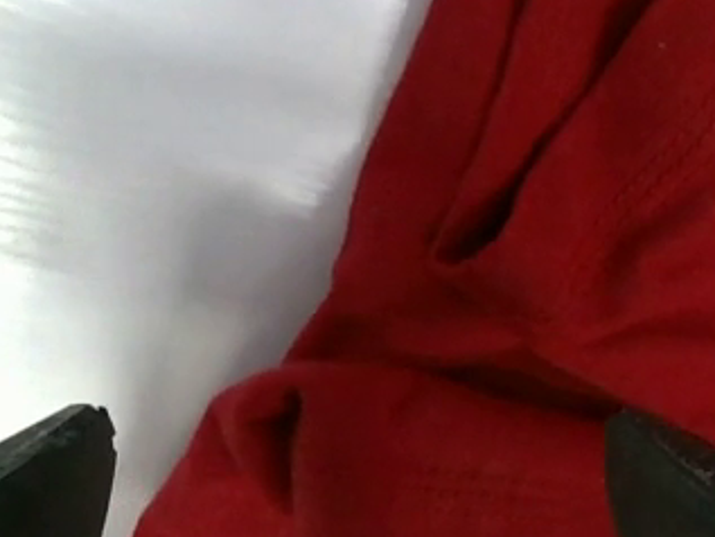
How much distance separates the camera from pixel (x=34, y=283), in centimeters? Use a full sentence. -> Pixel (x=34, y=283) appears at a camera distance of 17.1 cm.
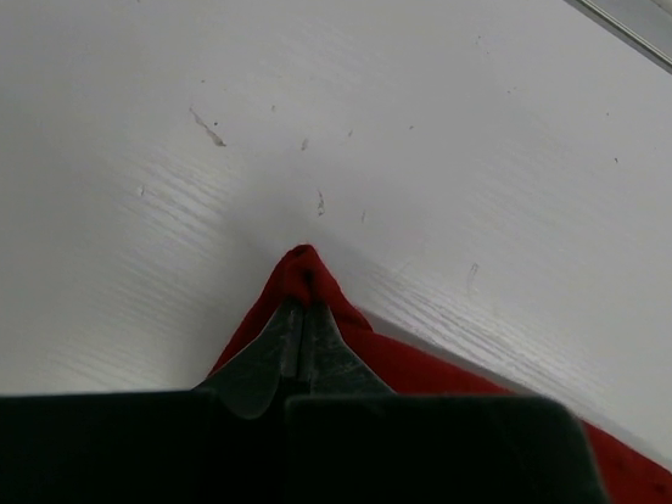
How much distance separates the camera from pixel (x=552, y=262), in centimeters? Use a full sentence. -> Pixel (x=552, y=262) appears at a camera distance of 22.1 cm.
